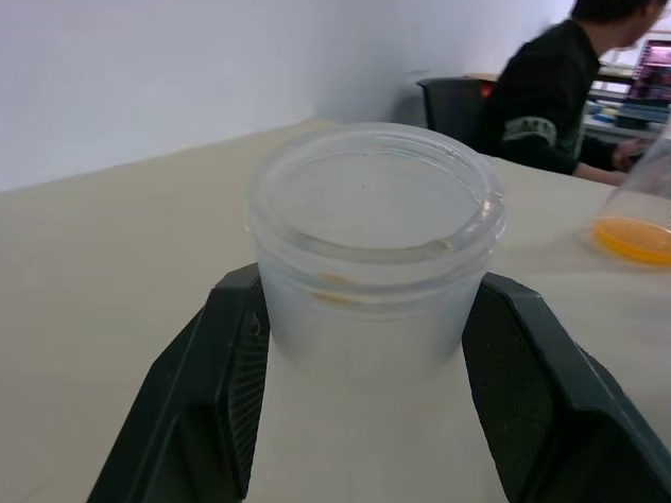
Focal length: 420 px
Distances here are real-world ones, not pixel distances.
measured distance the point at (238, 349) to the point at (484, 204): 5.0 centimeters
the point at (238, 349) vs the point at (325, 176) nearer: The point at (238, 349)
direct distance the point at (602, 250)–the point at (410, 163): 44.5 centimeters
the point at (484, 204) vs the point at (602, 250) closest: The point at (484, 204)
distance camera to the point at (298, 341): 8.1 centimeters
